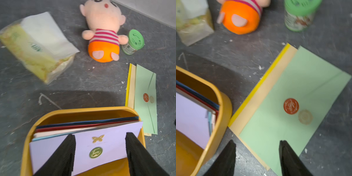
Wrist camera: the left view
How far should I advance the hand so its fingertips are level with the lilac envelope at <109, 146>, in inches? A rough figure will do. 3 in
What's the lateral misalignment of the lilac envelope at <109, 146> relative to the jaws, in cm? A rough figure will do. right: 2 cm
